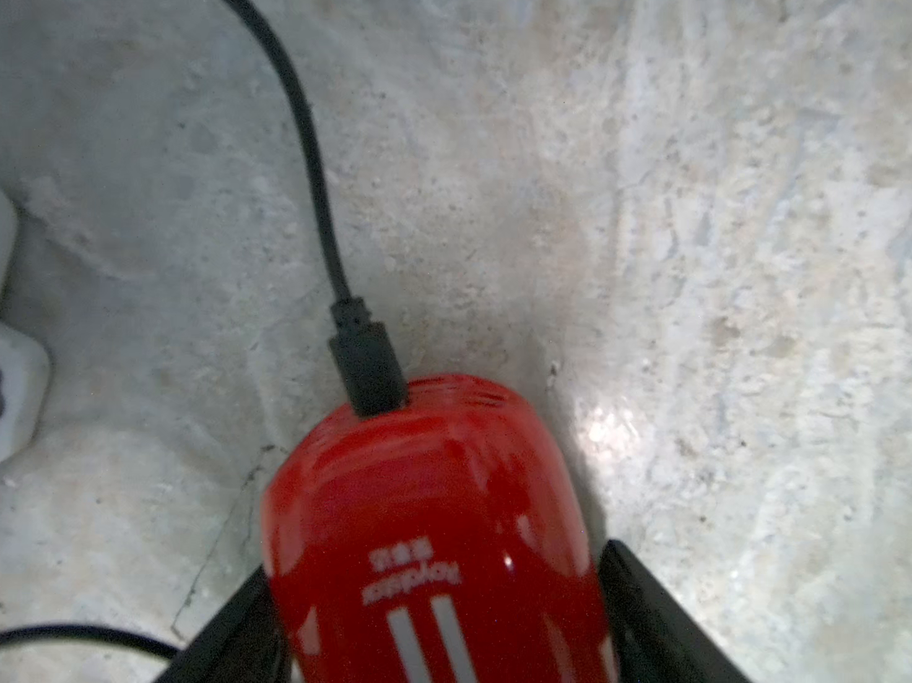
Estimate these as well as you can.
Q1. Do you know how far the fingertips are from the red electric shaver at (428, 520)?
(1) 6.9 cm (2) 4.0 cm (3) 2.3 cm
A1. (2)

